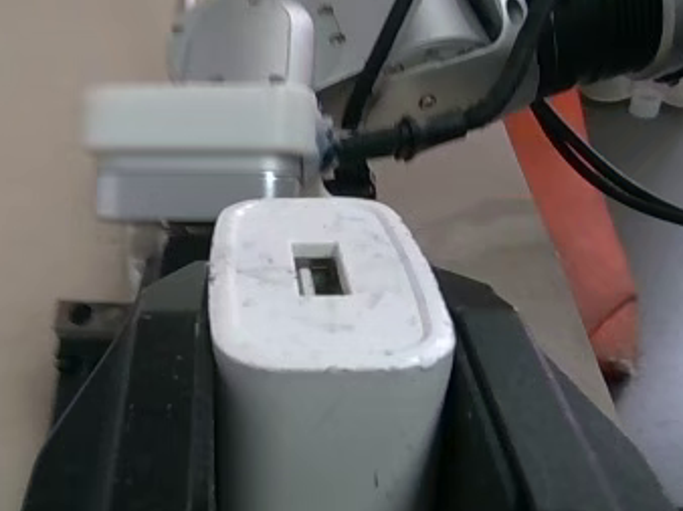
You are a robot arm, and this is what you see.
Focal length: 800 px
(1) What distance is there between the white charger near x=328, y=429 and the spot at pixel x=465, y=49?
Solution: Around 213 mm.
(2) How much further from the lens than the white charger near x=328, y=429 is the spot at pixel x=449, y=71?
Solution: Estimated 193 mm.
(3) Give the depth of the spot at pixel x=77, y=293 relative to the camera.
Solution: It's roughly 301 mm from the lens.
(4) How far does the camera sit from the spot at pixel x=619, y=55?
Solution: About 284 mm from the camera.
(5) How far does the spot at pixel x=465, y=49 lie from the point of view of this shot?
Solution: It's roughly 263 mm from the lens.
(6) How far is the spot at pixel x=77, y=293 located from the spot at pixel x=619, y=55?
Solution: They're about 214 mm apart.
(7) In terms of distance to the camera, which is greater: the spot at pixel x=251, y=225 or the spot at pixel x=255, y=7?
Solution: The spot at pixel x=255, y=7 is more distant.
